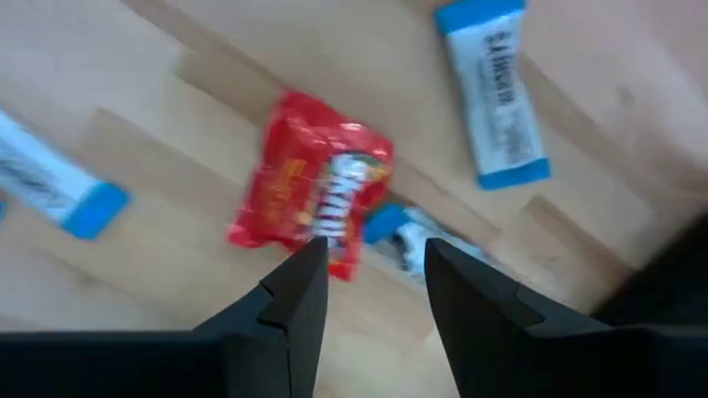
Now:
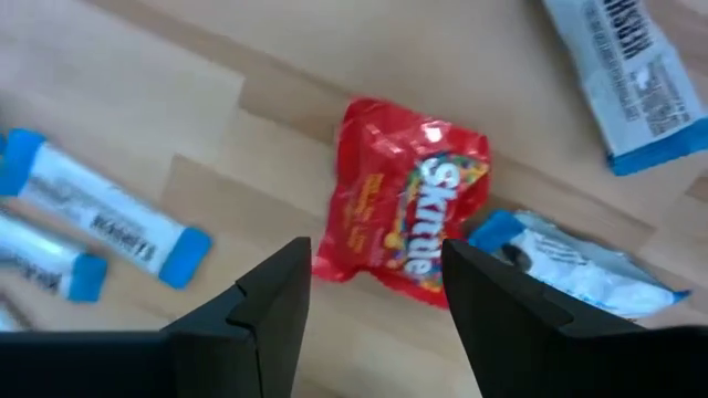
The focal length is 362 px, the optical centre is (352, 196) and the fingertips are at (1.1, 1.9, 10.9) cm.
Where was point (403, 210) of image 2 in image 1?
[317, 194]
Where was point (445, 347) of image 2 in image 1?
[343, 315]
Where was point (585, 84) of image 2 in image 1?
[469, 117]
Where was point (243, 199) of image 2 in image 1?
[167, 162]
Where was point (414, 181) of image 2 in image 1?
[329, 171]
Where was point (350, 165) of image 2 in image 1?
[275, 147]
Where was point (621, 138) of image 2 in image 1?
[488, 162]
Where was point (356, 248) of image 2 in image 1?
[274, 220]
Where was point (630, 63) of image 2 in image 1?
[500, 109]
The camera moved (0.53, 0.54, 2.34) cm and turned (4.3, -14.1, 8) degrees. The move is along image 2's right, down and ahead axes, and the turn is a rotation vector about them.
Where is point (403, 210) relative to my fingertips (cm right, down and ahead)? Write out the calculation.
Same point in image 1: (317, 194)
Lens distortion: small
With the camera's turn undone = (317, 194) rotated by (-4.3, 14.1, -8) degrees = (408, 220)
Disparity in y = 220 - 210 = 10 px
Pixels from centre = 220 - 196 = 24 px
Depth = (focal length · move down - pixels from centre · move ahead) / disparity = (362 · 0.54 - 24 · 2.34) / 10 = (195.48 - 56.16) / 10 = 139.32 / 10 = 13.9 cm
Right of the camera = (x - centre x) · depth / focal length = (403 - 352) · 13.9 / 362 = 2.0 cm
Down from the camera = (y - centre y) · depth / focal length = (210 - 196) · 13.9 / 362 = 0.5 cm
From the fingertips = (right, down, depth) - fingertips = (2.0, 0.5, 13.9) - (1.1, 1.9, 10.9) = (0.9, -1.4, 3.0) cm
If I closed now, would that point be between the fingertips? no
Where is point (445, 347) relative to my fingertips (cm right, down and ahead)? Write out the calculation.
Same point in image 1: (343, 315)
Lens distortion: small
With the camera's turn undone = (343, 315) rotated by (-4.3, 14.1, -8) degrees = (454, 344)
Disparity in x = 454 - 445 = 9 px, too small to triangulate
Estimated depth ≈ 17.8 cm
Right of the camera = (x - centre x) · depth / focal length = (445 - 352) · 17.8 / 362 = 4.6 cm
Down from the camera = (y - centre y) · depth / focal length = (347 - 196) · 17.8 / 362 = 7.4 cm
From the fingertips = (right, down, depth) - fingertips = (4.6, 7.4, 17.8) - (1.1, 1.9, 10.9) = (3.5, 5.5, 6.9) cm
If I closed now, would that point be between the fingertips? no
